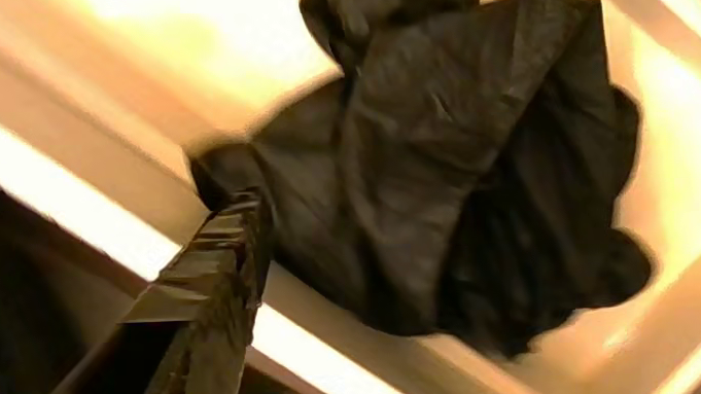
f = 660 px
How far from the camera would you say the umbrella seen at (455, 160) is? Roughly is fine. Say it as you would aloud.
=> Twenty-seven centimetres
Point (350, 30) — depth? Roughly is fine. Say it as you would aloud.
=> Thirty-two centimetres
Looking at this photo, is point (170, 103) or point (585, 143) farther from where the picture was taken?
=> Point (170, 103)
